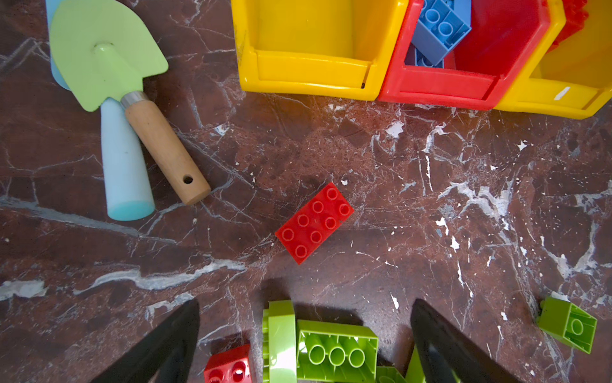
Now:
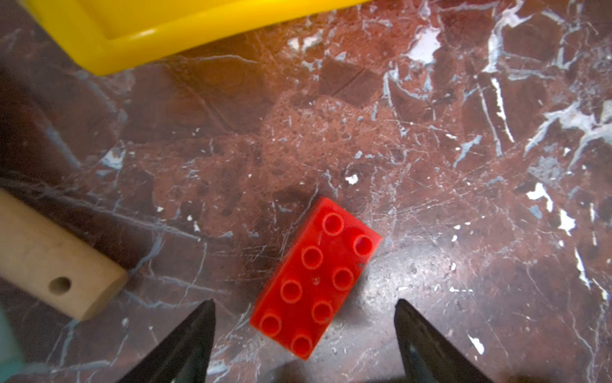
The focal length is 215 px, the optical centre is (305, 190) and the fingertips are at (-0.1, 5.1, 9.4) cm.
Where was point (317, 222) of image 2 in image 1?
[324, 191]
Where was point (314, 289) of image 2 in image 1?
[314, 224]
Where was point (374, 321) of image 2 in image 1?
[338, 267]
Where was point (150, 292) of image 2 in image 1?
[215, 207]
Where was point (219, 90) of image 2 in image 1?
[287, 115]
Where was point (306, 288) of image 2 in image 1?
[310, 222]
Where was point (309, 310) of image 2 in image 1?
[310, 234]
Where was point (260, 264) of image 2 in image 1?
[283, 212]
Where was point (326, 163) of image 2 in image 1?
[332, 169]
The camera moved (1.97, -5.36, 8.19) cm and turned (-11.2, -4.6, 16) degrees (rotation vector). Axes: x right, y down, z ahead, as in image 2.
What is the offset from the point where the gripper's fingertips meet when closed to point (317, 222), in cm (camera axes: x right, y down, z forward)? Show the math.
In image 1: (324, 191)
Lens distortion: small
Corrected for the turn = (324, 191) rotated by (11.2, 4.6, -16) degrees = (336, 141)
Disparity in y = 141 - 222 = -81 px
Pixels from centre = 141 - 190 = -49 px
Depth = (focal length * move down - pixels from centre * move ahead) / disparity = (215 * (-5.36) - (-49) * 8.19) / (-81) = (-1152.4 - (-401.31)) / (-81) = -751.09 / (-81) = 9.3 cm
Right of the camera = (x - centre x) * depth / focal length = (317 - 305) * 9.3 / 215 = 0.5 cm
Down from the camera = (y - centre y) * depth / focal length = (222 - 190) * 9.3 / 215 = 1.4 cm
From the fingertips = (right, down, depth) - fingertips = (0.5, 1.4, 9.3) - (-0.1, 5.1, 9.4) = (0.6, -3.7, -0.1) cm
Between the fingers? no
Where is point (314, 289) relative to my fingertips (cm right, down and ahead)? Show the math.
In image 1: (314, 224)
Lens distortion: small
Corrected for the turn = (314, 224) rotated by (11.2, 4.6, -16) degrees = (334, 176)
Disparity in y = 176 - 289 = -113 px
Pixels from centre = 176 - 190 = -14 px
Depth = (focal length * move down - pixels from centre * move ahead) / disparity = (215 * (-5.36) - (-14) * 8.19) / (-113) = (-1152.4 - (-114.66)) / (-113) = -1037.74 / (-113) = 9.2 cm
Right of the camera ~ 0.4 cm
Down from the camera ~ 3.9 cm
From the fingertips = (right, down, depth) - fingertips = (0.4, 3.9, 9.2) - (-0.1, 5.1, 9.4) = (0.5, -1.2, -0.2) cm
Between the fingers? maybe
